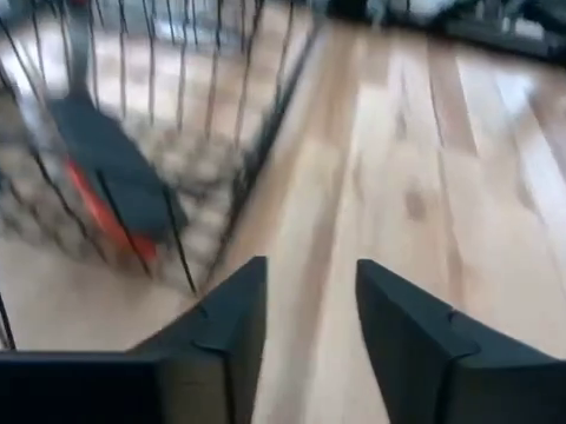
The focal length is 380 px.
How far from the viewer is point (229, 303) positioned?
3.00 inches

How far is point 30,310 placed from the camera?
22.6cm

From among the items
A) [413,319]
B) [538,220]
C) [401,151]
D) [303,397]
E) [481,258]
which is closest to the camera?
[413,319]

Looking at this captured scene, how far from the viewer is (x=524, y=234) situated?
1.099 ft

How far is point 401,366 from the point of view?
0.249 feet

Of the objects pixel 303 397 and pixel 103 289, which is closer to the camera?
pixel 303 397

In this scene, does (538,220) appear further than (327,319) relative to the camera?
Yes

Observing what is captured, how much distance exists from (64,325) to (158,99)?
26.8 cm

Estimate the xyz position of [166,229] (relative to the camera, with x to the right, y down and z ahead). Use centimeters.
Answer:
(-8.1, 1.2, 26.3)

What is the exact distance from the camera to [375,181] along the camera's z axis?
1.183 feet

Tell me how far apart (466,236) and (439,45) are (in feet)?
1.478

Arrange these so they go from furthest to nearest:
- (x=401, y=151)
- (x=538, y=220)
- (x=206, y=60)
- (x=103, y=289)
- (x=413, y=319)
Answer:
1. (x=206, y=60)
2. (x=401, y=151)
3. (x=538, y=220)
4. (x=103, y=289)
5. (x=413, y=319)

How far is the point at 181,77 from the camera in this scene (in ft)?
1.478

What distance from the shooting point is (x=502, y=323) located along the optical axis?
26.7 centimetres

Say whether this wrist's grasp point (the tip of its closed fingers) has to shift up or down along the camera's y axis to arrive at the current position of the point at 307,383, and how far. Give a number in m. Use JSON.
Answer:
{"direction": "down", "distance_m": 0.079}

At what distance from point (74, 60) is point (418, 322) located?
301 millimetres

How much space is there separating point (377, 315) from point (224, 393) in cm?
4.2

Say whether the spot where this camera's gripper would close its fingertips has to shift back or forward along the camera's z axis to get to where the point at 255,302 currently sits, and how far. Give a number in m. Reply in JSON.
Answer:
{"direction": "back", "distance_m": 0.027}

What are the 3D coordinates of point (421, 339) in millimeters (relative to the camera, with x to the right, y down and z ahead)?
(25, 23, 68)

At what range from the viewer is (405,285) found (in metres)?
0.087

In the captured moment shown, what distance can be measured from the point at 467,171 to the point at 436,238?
4.51 inches

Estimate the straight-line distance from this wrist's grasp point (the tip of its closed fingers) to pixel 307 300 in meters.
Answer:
0.155

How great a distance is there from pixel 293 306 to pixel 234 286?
17.6 cm

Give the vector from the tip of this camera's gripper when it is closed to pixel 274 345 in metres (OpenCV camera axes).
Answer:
(-0.014, 0.062, 0.123)

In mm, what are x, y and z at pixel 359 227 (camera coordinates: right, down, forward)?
(62, 13, 314)

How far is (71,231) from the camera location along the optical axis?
0.887 ft

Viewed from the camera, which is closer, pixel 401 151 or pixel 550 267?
pixel 550 267
